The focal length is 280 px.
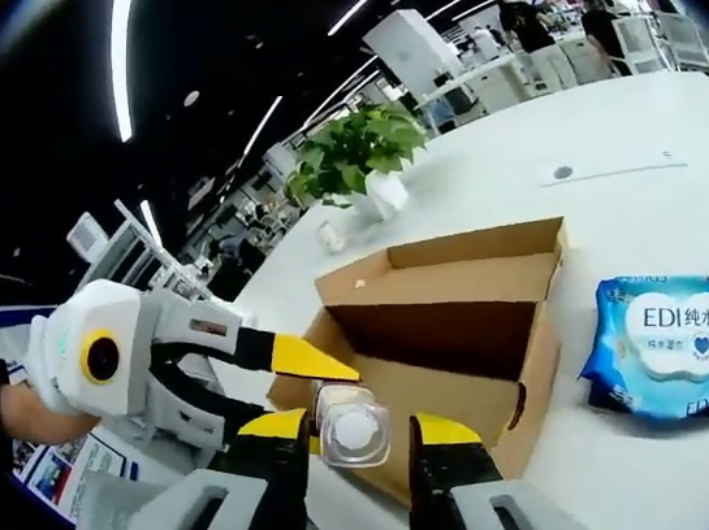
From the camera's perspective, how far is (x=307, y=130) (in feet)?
18.319

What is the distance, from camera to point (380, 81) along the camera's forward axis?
5.139 m

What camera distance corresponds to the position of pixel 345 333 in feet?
1.264

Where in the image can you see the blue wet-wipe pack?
(675, 340)

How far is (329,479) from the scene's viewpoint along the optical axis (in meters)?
0.253

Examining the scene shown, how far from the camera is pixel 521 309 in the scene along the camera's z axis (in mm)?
169

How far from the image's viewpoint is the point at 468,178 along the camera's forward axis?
0.571 metres

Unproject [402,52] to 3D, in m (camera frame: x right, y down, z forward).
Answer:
(0.877, -4.098, 4.054)

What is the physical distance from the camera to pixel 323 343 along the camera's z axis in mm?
369

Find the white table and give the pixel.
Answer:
(609,120)

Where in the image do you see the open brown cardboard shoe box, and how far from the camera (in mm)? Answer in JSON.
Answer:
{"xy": [453, 392], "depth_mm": 243}

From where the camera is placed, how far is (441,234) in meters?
0.483

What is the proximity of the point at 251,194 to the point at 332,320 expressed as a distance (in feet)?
20.030

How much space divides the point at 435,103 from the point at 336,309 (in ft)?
13.916

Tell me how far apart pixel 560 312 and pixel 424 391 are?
0.549 ft

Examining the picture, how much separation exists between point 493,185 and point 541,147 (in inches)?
6.15

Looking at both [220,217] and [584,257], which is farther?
[220,217]

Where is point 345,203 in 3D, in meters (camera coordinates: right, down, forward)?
(-0.028, -0.191, 0.835)

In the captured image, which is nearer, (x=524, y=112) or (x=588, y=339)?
(x=588, y=339)

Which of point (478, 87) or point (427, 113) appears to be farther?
point (427, 113)
